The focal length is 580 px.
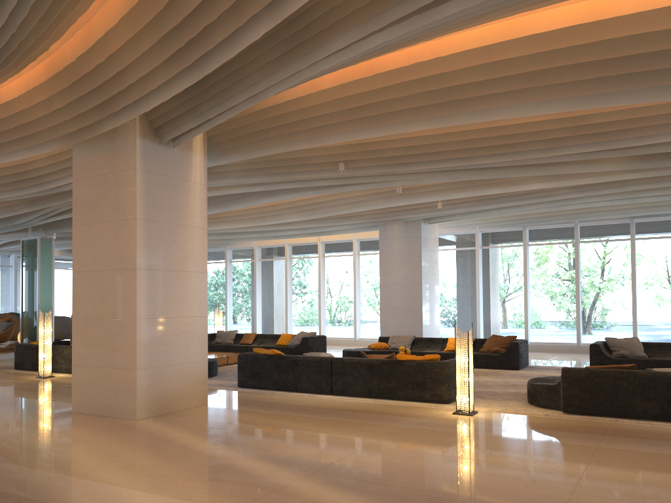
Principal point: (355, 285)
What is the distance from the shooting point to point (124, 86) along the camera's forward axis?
19.7ft

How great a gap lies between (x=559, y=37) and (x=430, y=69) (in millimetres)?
1314

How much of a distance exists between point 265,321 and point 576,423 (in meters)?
15.5

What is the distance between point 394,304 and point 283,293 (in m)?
6.23

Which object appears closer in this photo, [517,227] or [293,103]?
[293,103]

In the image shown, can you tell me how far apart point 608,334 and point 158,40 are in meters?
13.7

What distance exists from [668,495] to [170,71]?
554 cm

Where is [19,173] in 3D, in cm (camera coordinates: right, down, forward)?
(-598, -198, 1033)

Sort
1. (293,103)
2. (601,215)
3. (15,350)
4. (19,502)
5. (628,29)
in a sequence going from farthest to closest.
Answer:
(601,215) → (15,350) → (293,103) → (628,29) → (19,502)

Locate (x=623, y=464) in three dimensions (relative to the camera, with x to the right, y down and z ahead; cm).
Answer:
(232, 155, 504)

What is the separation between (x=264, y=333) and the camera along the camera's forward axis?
21077 mm

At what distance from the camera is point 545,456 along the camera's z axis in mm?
5297

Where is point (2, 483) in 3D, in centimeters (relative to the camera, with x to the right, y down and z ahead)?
(-284, 160, 467)

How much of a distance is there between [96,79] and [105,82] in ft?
0.60

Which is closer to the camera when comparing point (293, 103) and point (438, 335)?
point (293, 103)

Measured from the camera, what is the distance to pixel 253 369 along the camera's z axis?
31.4ft

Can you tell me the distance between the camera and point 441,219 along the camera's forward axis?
15.0 meters

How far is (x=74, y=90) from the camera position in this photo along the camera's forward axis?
655cm

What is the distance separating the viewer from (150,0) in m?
4.90

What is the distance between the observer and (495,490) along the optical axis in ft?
14.4

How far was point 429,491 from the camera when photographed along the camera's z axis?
14.3 feet

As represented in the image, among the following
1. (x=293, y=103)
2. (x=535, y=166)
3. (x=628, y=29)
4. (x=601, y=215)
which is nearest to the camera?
(x=628, y=29)

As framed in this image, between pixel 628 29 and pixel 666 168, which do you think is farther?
pixel 666 168
